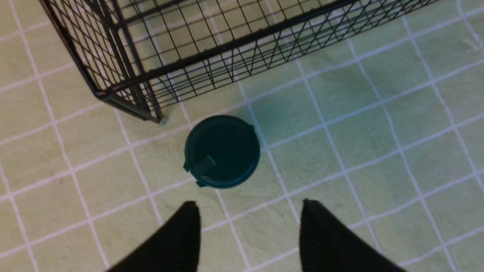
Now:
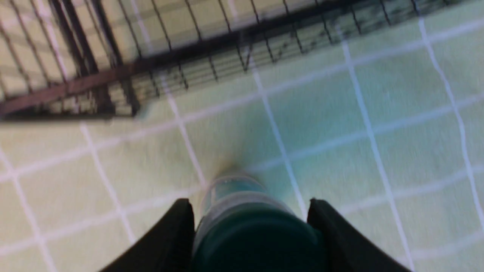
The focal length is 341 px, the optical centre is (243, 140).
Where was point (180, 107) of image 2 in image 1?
[190, 114]
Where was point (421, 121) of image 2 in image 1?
[360, 115]
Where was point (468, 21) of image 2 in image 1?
[384, 44]
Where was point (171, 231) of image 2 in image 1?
on the gripper
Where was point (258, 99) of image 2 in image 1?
[245, 106]
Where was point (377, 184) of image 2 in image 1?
[333, 161]
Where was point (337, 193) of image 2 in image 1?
[306, 169]
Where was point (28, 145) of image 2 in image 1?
[84, 148]
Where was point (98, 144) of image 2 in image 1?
[134, 144]
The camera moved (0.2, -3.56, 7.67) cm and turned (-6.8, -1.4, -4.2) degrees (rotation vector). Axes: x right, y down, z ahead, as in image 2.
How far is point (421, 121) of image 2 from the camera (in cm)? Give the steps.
Same point in image 1: (360, 115)
Lens distortion: small
With the camera's turn undone = (360, 115) rotated by (6.8, 1.4, 4.2) degrees = (374, 83)
Disparity in x = 374 - 421 = -47 px
Pixels from centre = 374 - 243 = 131 px
Depth = (focal length * move right - pixels from centre * move ahead) / disparity = (341 * 0.2 - 131 * 7.67) / (-47) = (68.2 - 1004.77) / (-47) = -936.57 / (-47) = 19.9 cm
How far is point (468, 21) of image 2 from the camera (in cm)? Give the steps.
Same point in image 1: (384, 44)
Lens distortion: small
With the camera's turn undone = (384, 44) rotated by (6.8, 1.4, 4.2) degrees = (408, 9)
Disparity in x = 408 - 468 = -60 px
Pixels from centre = 408 - 243 = 165 px
Depth = (focal length * move right - pixels from centre * move ahead) / disparity = (341 * 0.2 - 165 * 7.67) / (-60) = (68.2 - 1265.55) / (-60) = -1197.35 / (-60) = 20.0 cm
